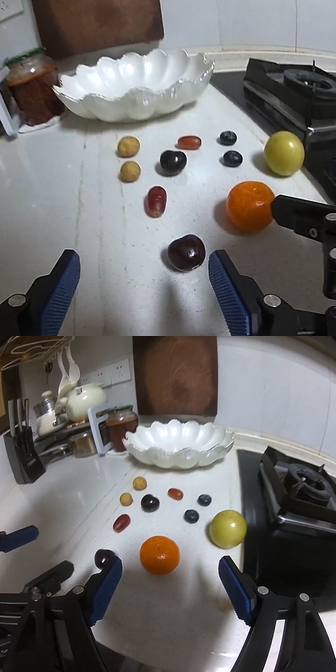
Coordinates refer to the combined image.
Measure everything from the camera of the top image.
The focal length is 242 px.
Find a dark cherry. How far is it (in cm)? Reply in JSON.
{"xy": [186, 252], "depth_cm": 17.2}
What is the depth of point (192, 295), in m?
0.165
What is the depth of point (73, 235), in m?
0.223
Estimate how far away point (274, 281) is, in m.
0.158
